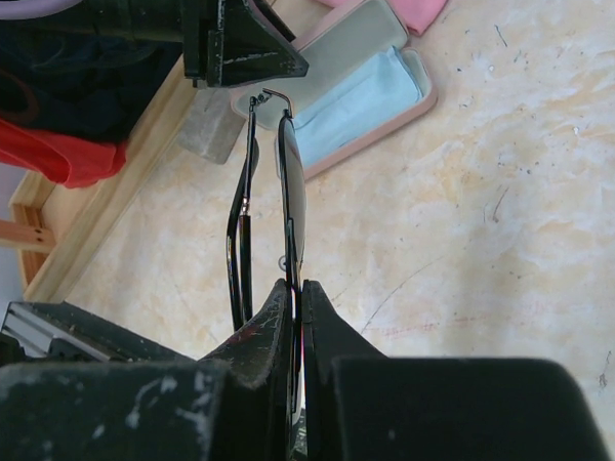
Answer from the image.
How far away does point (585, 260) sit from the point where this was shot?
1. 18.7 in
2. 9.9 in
2
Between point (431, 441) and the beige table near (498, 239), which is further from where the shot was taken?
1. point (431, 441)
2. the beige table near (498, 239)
2
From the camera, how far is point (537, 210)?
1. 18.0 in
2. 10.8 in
2
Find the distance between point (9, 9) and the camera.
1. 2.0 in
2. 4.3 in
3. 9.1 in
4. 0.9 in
3
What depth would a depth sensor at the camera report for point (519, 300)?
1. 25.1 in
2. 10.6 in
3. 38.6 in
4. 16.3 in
2
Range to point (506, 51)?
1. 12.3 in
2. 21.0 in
1
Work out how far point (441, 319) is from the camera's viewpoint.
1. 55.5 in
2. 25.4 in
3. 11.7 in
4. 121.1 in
3
